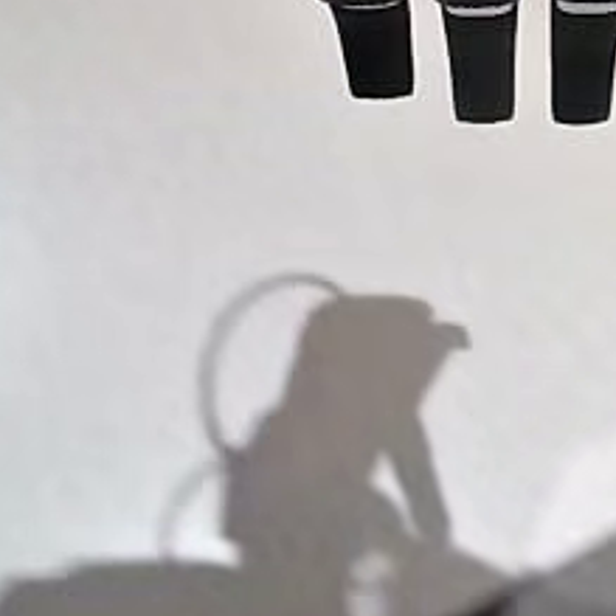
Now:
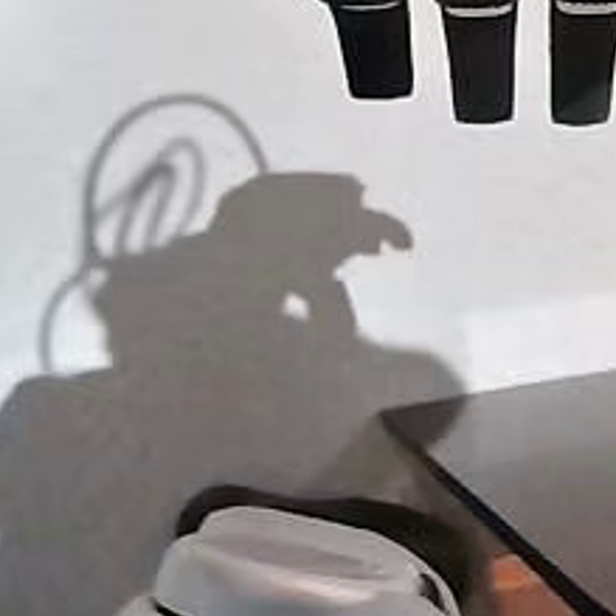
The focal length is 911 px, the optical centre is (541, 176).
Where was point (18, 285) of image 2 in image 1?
out of view
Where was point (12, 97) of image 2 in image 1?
out of view
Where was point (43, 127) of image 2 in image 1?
out of view
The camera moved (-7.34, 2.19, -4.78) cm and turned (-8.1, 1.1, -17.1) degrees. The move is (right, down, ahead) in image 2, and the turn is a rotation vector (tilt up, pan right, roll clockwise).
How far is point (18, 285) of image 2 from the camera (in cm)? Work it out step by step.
In image 1: out of view, so can't triangulate
Depth by eye ≈ 53.1 cm
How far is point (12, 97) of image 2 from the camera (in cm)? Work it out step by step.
In image 1: out of view, so can't triangulate
Depth by eye ≈ 54.7 cm
